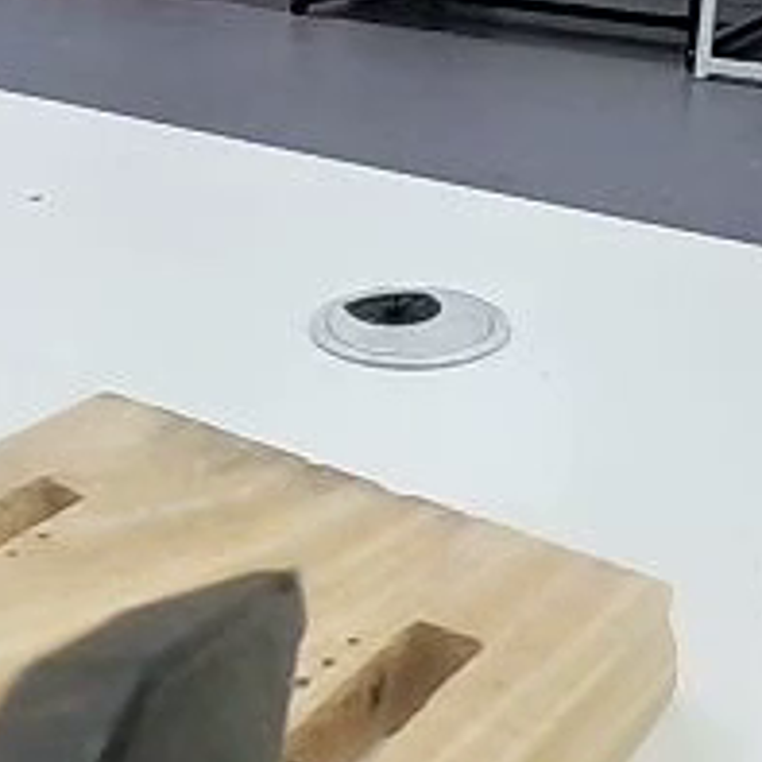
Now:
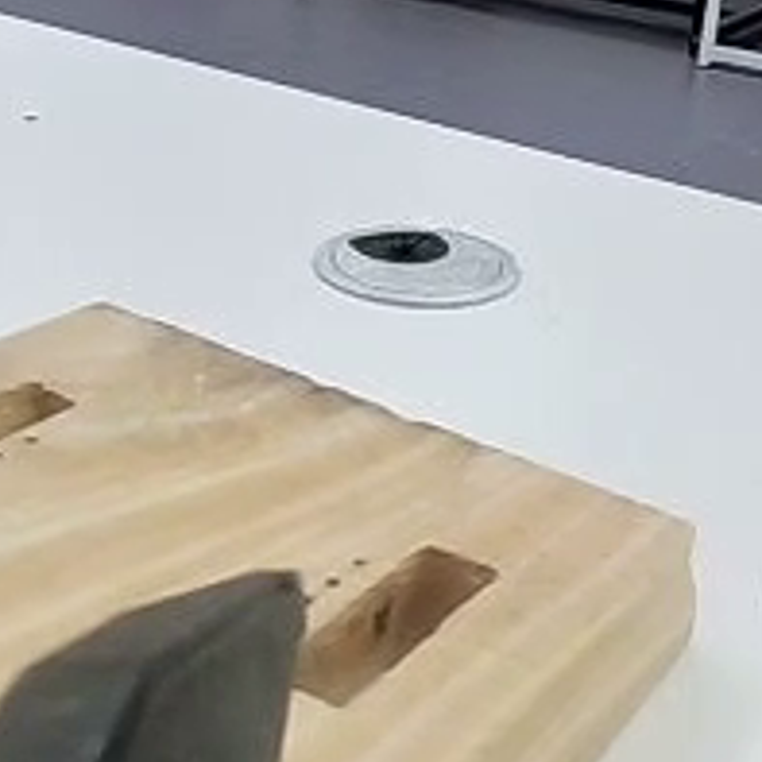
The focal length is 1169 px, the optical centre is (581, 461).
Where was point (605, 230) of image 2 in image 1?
[592, 278]
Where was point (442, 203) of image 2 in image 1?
[433, 262]
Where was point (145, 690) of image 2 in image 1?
on the gripper
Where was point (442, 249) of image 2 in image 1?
[434, 308]
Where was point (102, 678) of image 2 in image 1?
on the gripper
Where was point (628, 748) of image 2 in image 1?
out of view
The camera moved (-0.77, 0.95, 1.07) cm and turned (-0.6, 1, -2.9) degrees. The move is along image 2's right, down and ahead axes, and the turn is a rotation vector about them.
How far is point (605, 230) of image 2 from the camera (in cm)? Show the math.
In image 1: (592, 278)
Lens distortion: small
With the camera's turn undone = (592, 278) rotated by (0.6, -1, 2.9) degrees = (581, 266)
Parallax in y = 266 - 230 = 36 px
Pixels from centre = 266 - 461 = -195 px
Depth = (focal length · move down - pixels from centre · move ahead) / parallax = (1169 · 0.95 - (-195) · 1.07) / 36 = (1110.55 - (-208.65)) / 36 = 1319.2 / 36 = 36.6 cm
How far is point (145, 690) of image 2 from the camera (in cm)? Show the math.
In image 1: it moves with the camera, so can't triangulate
Depth by eye ≈ 7.2 cm
